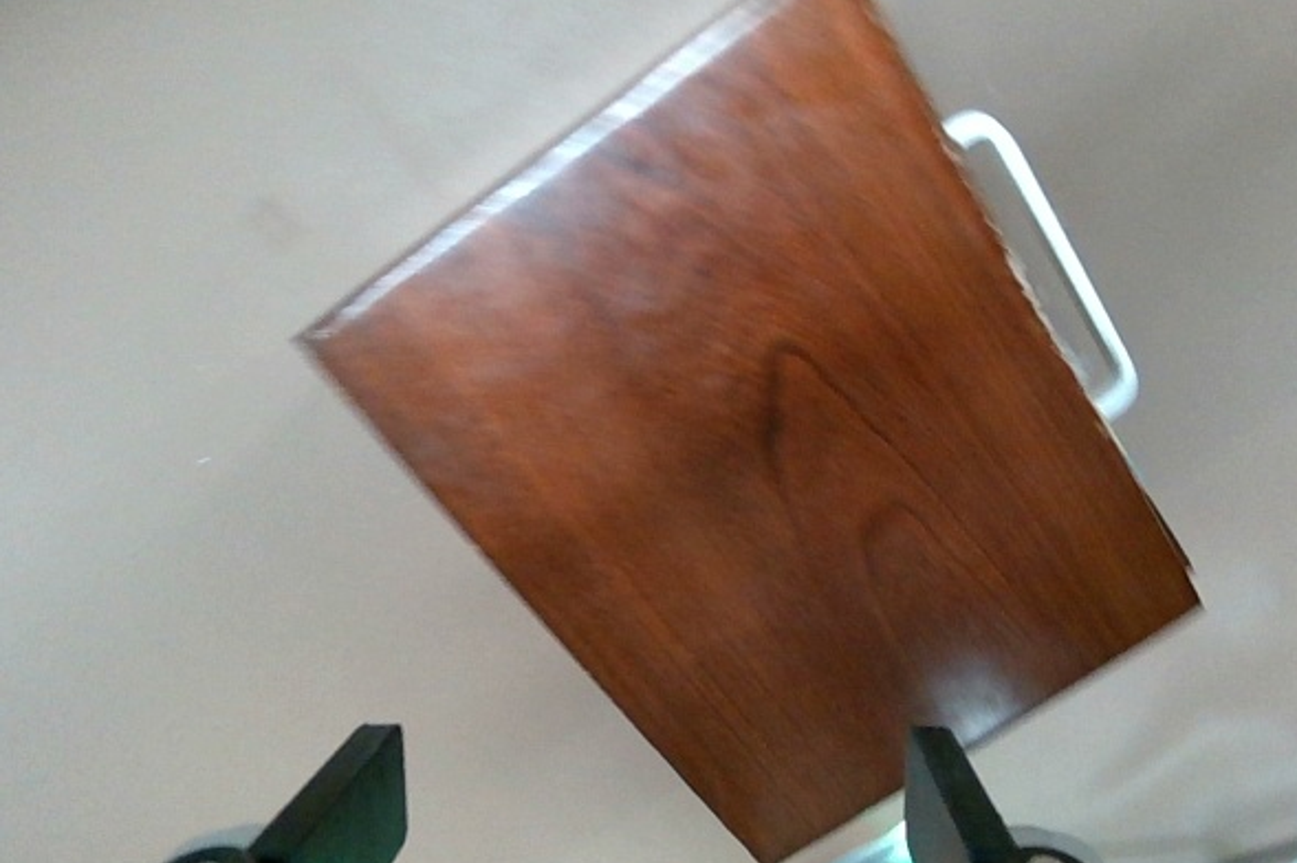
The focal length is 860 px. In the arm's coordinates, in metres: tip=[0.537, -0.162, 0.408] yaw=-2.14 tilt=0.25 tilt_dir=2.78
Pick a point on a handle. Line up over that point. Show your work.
Handle: pixel (972, 128)
Going straight down, the gripper lands at: (661, 417)
Gap right in the picture ~ 0.153 m
Gap up in the picture ~ 0.113 m
Picture right, in the arm's axes = (cos(yaw), sin(yaw)) = (cos(-2.14), sin(-2.14)) = (-0.539, -0.842)
Picture up, in the arm's axes = (-sin(yaw), cos(yaw)) = (0.842, -0.539)
Move = gap right * picture right + gap up * picture up = 0.153 * (-0.539, -0.842) + 0.113 * (0.842, -0.539) = (0.013, -0.190) m
Goal = tip + move = (0.537, -0.162) + (0.013, -0.190) = (0.550, -0.352) m
Distance to move = sqrt(0.013**2 + (-0.190)**2) = 0.190 m
Already lined up (within 0.02 m)? 0.190 >= 0.02, so no
